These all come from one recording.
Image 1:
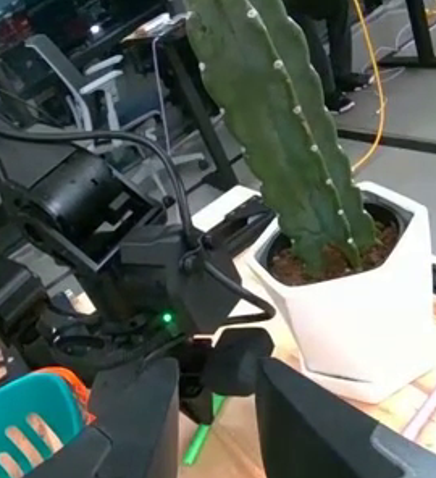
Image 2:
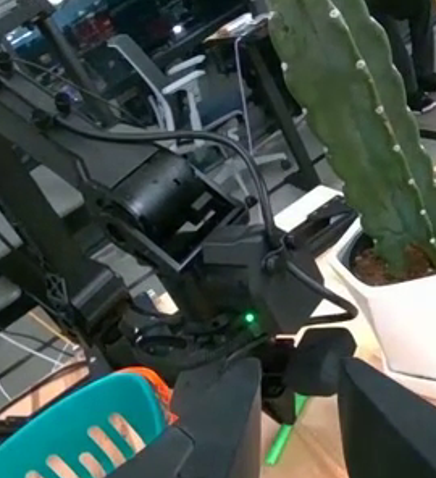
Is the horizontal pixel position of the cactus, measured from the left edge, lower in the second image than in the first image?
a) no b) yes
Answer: a) no
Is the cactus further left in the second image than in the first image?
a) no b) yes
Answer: a) no
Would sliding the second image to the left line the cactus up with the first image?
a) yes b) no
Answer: a) yes
